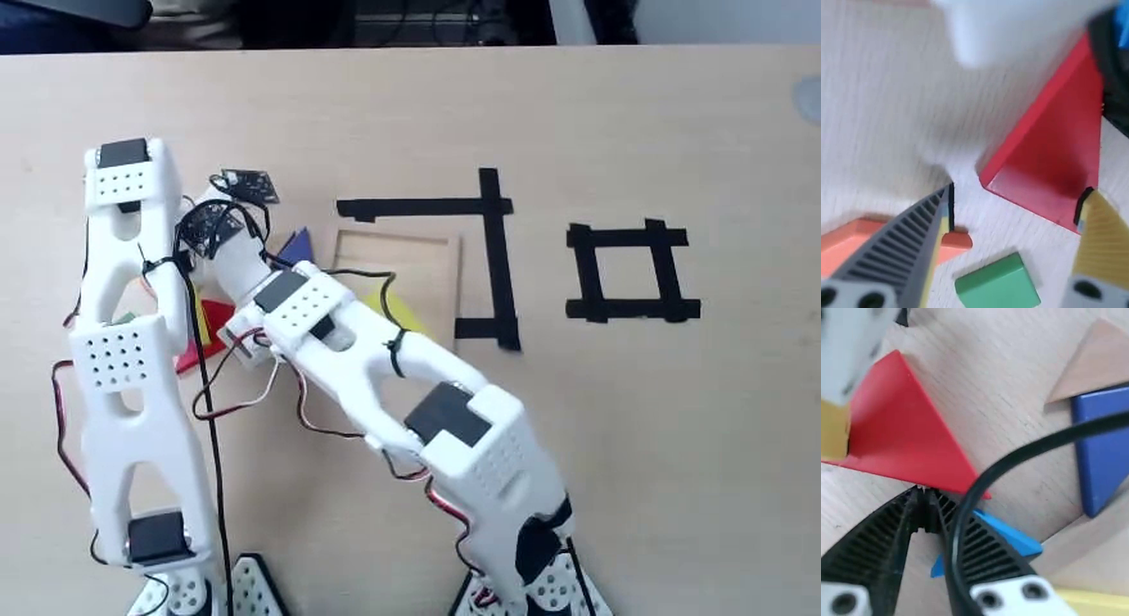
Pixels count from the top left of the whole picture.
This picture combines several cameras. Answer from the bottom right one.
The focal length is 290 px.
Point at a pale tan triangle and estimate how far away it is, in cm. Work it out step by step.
Position in the image: (1099, 362)
Endpoints: (1086, 334), (1101, 387)
Apparent size = √((1101 - 1086)² + (387 - 334)²) = 55 px
Physical size ≈ 2.2 cm
Depth = focal length × physical size / apparent size = 290 × 2.2 / 55 = 11.6 cm
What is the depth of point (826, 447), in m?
0.082
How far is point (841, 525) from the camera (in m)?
0.131
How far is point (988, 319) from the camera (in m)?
0.116
